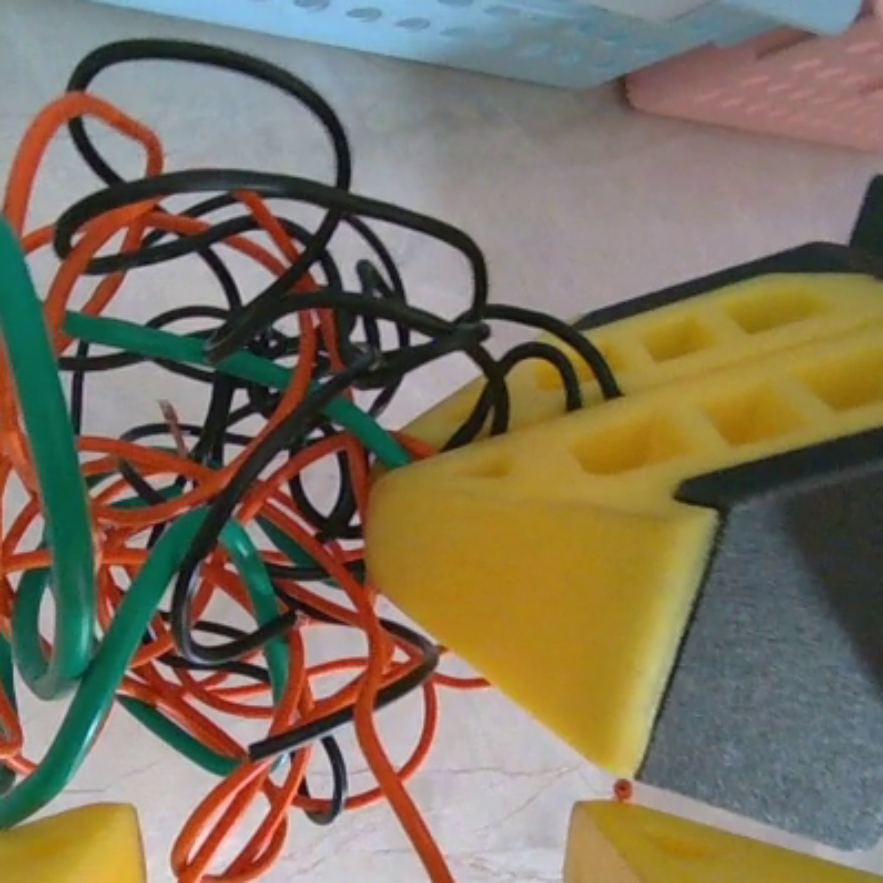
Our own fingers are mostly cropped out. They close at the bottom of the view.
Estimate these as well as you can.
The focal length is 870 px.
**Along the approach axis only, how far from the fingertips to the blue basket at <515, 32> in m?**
0.180 m

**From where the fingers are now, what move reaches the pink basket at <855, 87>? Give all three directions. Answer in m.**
right: 0.161 m / up: 0.075 m / forward: 0.236 m

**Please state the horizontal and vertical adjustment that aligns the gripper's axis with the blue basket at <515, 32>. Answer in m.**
right: 0.042 m / up: 0.087 m

